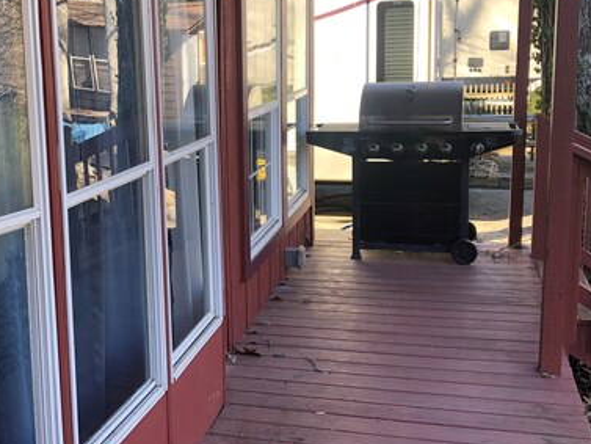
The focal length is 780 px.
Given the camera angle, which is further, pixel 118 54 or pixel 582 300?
pixel 582 300

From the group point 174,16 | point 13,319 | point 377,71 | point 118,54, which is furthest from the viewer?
point 377,71

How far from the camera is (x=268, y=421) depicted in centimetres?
327

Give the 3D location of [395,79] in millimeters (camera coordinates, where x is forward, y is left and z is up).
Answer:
(11020, -1400, 2009)

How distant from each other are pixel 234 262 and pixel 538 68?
383cm

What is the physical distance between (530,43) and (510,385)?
320 centimetres

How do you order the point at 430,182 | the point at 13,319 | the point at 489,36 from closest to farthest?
the point at 13,319, the point at 430,182, the point at 489,36

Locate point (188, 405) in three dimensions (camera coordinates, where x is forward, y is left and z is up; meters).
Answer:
(2.90, 0.40, -0.68)

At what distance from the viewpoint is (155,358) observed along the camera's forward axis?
258 cm

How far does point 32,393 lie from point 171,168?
1108 millimetres

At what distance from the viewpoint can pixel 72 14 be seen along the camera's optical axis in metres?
1.90

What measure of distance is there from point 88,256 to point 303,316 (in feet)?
8.32

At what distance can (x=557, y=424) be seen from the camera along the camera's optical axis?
3316mm

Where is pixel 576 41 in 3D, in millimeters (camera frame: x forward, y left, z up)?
(3414, -1191, 772)

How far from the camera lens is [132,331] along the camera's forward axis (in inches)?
96.4

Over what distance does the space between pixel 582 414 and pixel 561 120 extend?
4.09ft

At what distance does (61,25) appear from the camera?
184 cm

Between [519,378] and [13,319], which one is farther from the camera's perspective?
[519,378]

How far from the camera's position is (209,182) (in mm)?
3098

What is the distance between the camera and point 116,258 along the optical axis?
2298 millimetres

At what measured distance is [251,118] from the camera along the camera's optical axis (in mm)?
4338

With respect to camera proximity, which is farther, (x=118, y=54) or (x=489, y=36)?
(x=489, y=36)

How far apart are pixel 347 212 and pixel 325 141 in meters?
3.52
